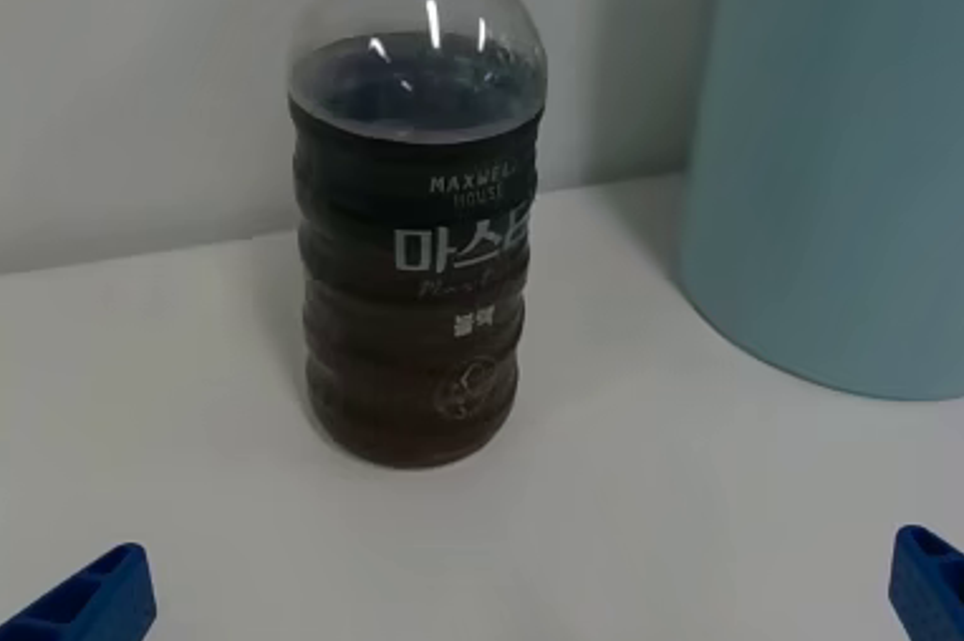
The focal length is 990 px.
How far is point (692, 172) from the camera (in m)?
0.388
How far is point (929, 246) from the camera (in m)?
0.317
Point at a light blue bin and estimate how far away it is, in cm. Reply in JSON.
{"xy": [924, 64], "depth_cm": 28.5}
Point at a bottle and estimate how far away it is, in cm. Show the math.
Location: (420, 97)
Edge pixels: (296, 142), (533, 142)
Size in the image = 533 - 296 = 237 px
Actual size ≈ 6.2 cm
Distance from the camera = focal length · actual size / size in the image = 990 · 6.2 / 237 = 25.9 cm
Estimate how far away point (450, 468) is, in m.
0.316
